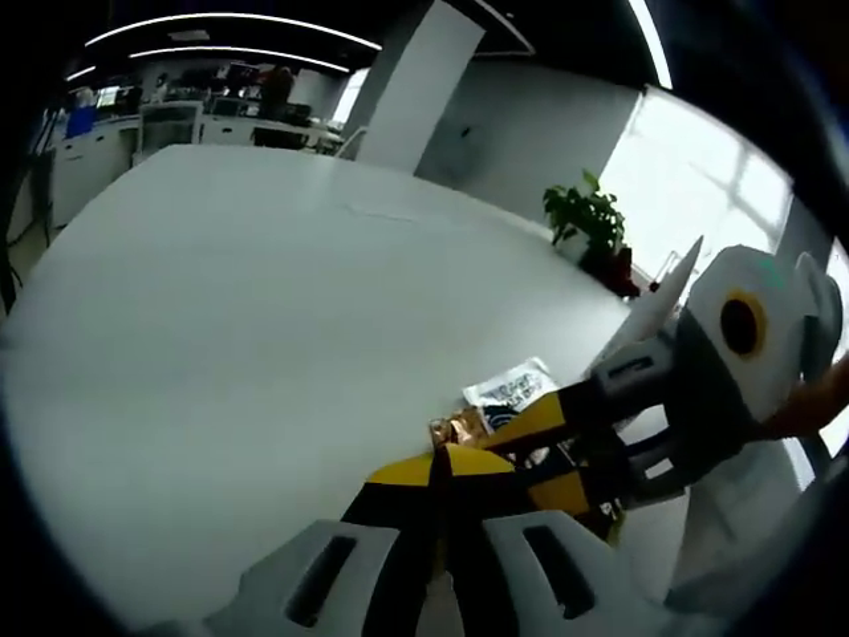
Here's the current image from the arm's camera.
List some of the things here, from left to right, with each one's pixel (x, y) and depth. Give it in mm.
- white snack packet: [519, 386]; 210 mm
- green potted plant: [581, 224]; 875 mm

